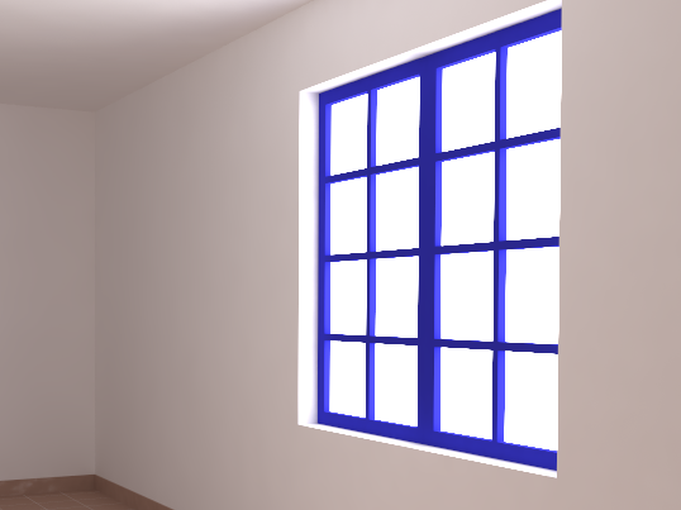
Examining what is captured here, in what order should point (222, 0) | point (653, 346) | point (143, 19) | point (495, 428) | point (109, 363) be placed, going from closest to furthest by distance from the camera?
point (653, 346) → point (495, 428) → point (222, 0) → point (143, 19) → point (109, 363)

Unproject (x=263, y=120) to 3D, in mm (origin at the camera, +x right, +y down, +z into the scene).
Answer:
(-349, -608, 5187)

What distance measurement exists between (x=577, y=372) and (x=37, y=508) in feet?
14.5

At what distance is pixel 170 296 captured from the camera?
244 inches

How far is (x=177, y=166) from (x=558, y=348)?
3296 millimetres

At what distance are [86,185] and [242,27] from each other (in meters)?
2.60

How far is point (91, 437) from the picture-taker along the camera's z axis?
7.40 m

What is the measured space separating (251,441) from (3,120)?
3.14 meters

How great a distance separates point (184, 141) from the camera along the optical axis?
19.9 feet

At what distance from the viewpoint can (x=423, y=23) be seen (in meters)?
4.03

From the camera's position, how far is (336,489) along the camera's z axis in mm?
4495

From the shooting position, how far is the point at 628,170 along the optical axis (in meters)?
3.10

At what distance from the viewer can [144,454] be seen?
257 inches

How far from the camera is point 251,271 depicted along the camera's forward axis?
17.3 feet

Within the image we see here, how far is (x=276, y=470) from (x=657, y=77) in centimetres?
268

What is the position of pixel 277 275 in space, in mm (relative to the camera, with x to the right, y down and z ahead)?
(-280, 92, 5018)

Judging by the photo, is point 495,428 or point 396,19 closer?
point 495,428

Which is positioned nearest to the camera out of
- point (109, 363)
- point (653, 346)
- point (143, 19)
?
point (653, 346)

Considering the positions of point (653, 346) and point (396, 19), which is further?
point (396, 19)

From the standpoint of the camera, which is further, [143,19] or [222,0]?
[143,19]

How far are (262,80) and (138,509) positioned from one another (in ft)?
9.23

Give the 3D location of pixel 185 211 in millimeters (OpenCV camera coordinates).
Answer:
(-827, -226, 6029)

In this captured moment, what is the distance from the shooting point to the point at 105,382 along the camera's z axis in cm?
722
